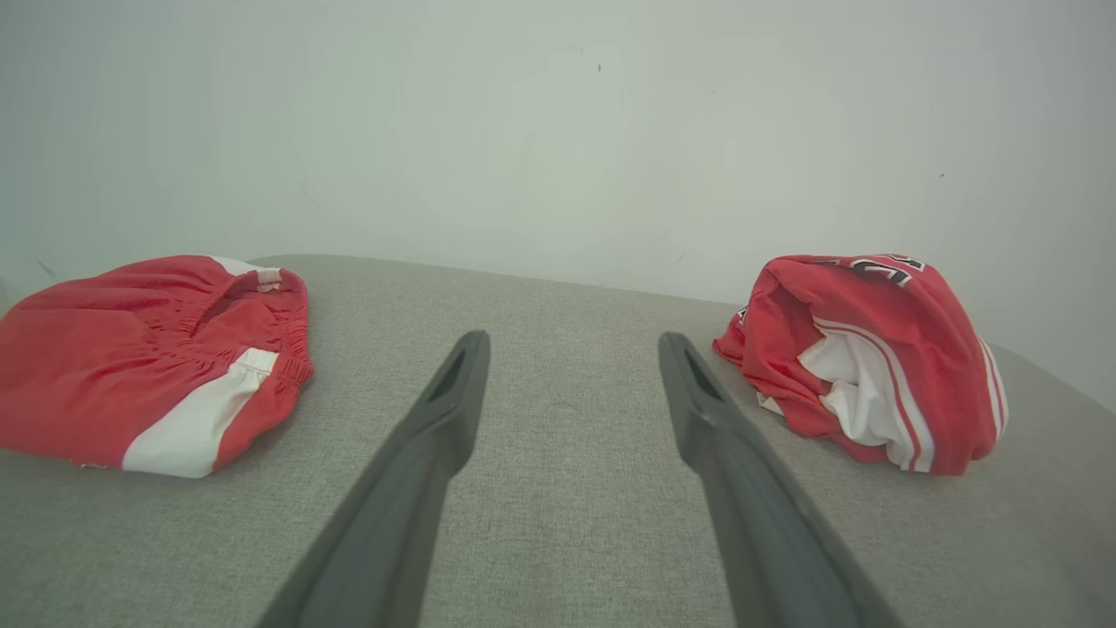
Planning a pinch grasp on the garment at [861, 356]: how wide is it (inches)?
My estimate is 7.2 inches.
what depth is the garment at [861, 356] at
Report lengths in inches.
I'd estimate 11.1 inches.
